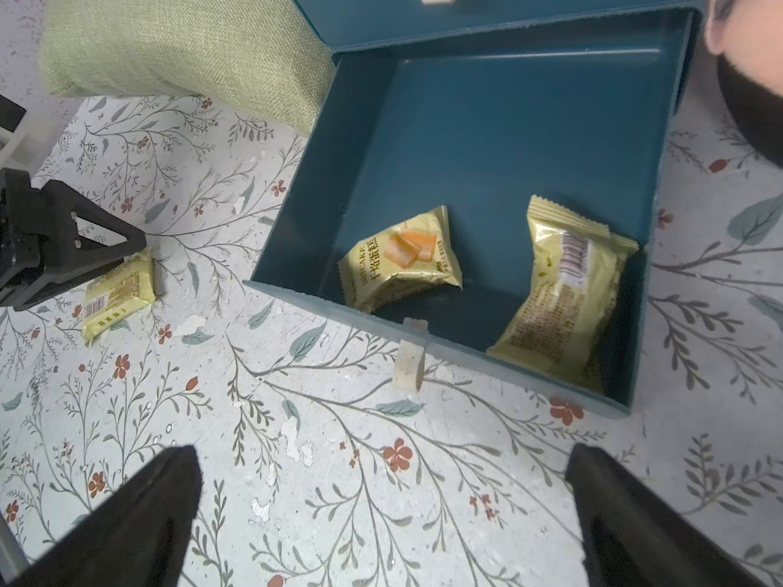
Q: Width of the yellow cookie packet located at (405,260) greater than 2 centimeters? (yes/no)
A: yes
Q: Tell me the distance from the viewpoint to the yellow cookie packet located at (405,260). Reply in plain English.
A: The yellow cookie packet located at (405,260) has a depth from the camera of 23 centimeters.
